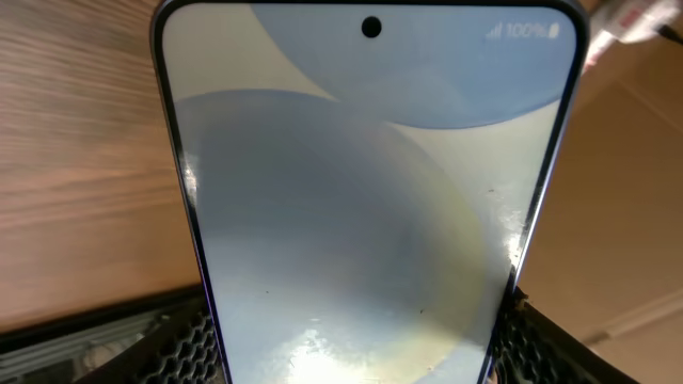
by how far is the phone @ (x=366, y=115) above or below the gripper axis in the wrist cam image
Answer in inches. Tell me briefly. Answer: Roughly 2.2 inches up.
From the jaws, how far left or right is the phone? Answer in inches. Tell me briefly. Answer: 0.2 inches right, more or less.
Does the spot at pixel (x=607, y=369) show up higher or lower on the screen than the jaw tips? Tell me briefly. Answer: The spot at pixel (x=607, y=369) is lower in the photo.
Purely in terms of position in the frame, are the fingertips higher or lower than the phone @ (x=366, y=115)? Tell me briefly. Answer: In the frame, the fingertips appear lower than the phone @ (x=366, y=115).
